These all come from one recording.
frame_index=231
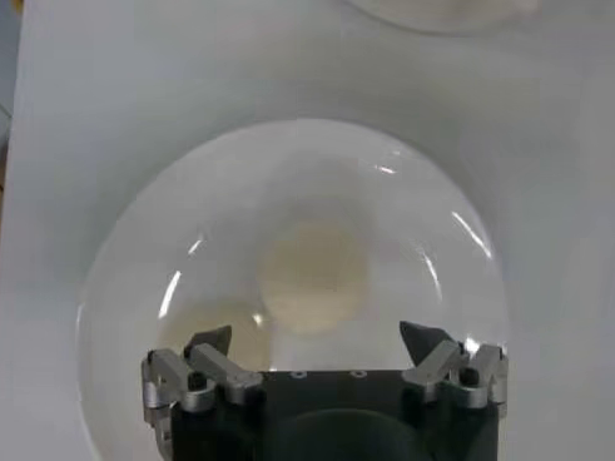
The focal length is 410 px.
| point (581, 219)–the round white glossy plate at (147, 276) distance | 360 millimetres |
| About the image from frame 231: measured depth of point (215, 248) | 287 millimetres |
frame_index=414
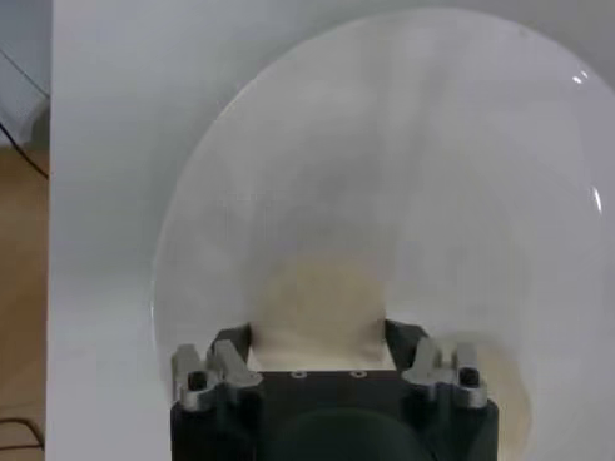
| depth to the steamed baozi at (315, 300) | 234 millimetres |
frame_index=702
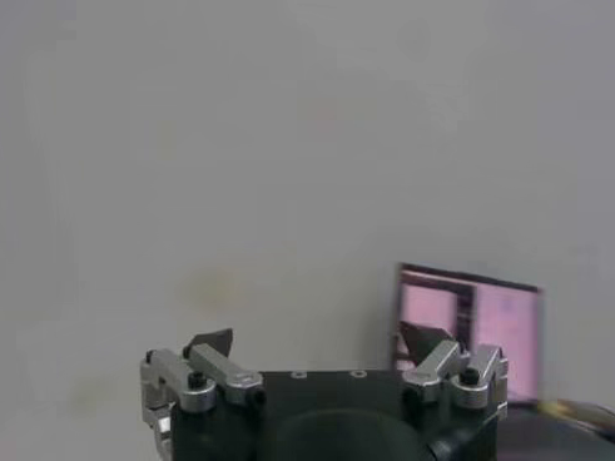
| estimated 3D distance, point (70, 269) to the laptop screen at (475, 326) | 716 millimetres |
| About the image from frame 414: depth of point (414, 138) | 237 millimetres |
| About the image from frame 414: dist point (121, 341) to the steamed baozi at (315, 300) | 110 millimetres |
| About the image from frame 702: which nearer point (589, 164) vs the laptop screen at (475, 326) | The laptop screen at (475, 326) |
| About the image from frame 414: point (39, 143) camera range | 766 millimetres |
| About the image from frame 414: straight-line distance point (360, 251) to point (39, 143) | 773 millimetres |
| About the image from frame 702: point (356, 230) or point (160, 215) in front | Point (160, 215) |
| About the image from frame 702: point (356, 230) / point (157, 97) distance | 427 millimetres |
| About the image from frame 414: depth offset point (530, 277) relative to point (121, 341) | 35 millimetres |
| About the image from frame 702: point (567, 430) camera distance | 716 millimetres |
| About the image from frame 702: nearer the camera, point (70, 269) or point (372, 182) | Point (70, 269) |
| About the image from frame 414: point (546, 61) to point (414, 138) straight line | 85 millimetres |
